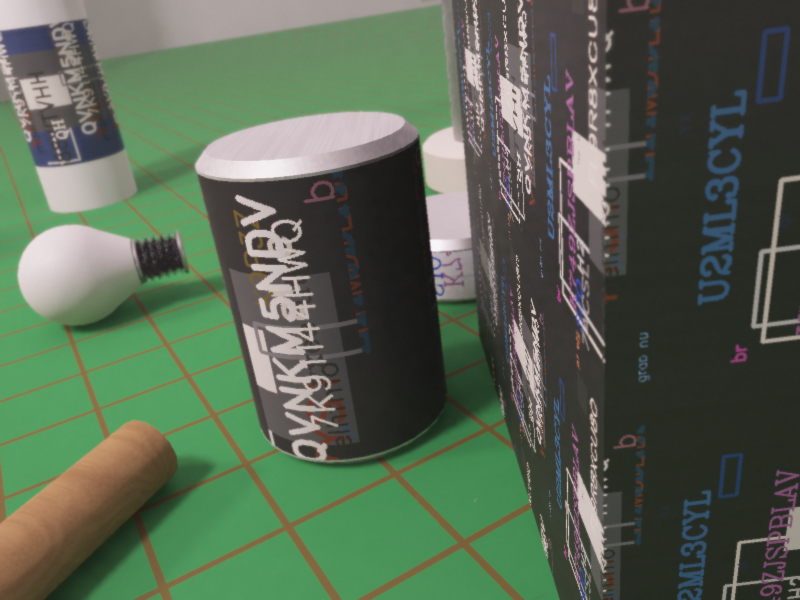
Estimate depth: the bulb at 92,271. In cm, please.
35.8 centimeters
Estimate the distance from the camera to the point at 196,541. In cm, please.
22.1 centimeters
I need the actual distance from the bulb at 92,271 to the point at 196,541, not the on-screen one. In cm, please.
18.9 centimeters
